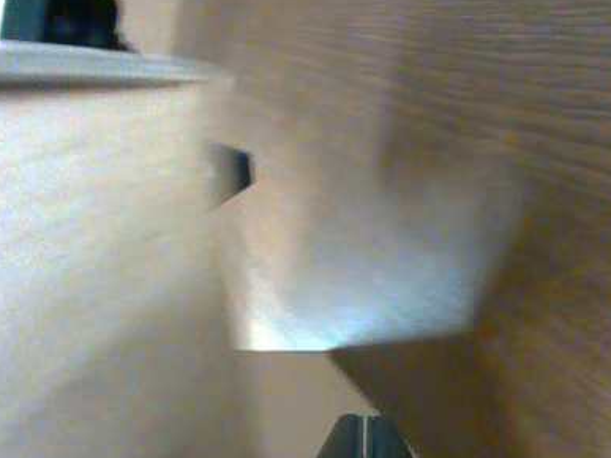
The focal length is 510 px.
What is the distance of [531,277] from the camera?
0.585ft

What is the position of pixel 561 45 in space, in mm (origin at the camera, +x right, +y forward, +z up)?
(94, 179, 68)

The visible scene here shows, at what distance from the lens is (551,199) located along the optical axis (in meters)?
0.175

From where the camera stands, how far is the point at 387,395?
24.6cm

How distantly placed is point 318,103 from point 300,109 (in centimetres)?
2.6

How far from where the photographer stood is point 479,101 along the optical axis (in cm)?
21.4

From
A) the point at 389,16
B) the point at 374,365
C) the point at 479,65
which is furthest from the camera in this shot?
the point at 389,16

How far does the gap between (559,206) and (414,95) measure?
108mm

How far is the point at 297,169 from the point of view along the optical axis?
0.369 metres

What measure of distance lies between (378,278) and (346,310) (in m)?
0.034

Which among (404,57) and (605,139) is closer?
(605,139)

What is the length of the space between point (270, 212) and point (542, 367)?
264 mm

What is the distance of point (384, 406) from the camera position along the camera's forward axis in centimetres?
24.7

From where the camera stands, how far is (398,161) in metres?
0.262

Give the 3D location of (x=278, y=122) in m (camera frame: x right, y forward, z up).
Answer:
(-0.019, 0.410, 0.083)

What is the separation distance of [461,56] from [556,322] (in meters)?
0.127

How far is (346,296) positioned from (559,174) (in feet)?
0.480

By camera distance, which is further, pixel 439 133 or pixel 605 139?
pixel 439 133

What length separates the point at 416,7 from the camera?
0.264 m

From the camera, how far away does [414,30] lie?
0.862 feet

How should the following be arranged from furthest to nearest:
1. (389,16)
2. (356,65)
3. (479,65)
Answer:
(356,65) > (389,16) > (479,65)

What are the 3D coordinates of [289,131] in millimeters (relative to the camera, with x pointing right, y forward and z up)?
(-10, 389, 72)

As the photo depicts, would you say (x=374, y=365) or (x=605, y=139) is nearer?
(x=605, y=139)
